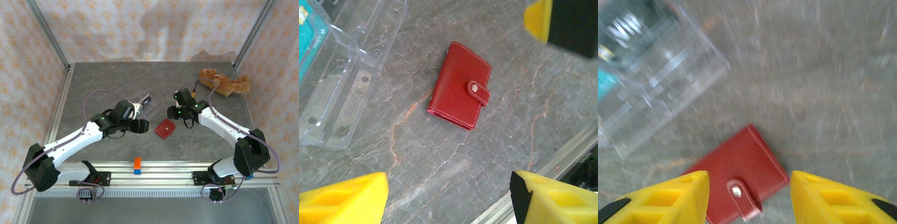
The lateral and vertical move bringing the gripper in line with the teal card at (306, 35) is 4.3 inches to the left and 2.5 inches up.
Looking down the gripper's axis, the fingertips are behind the teal card at (306, 35) by 3.1 inches.
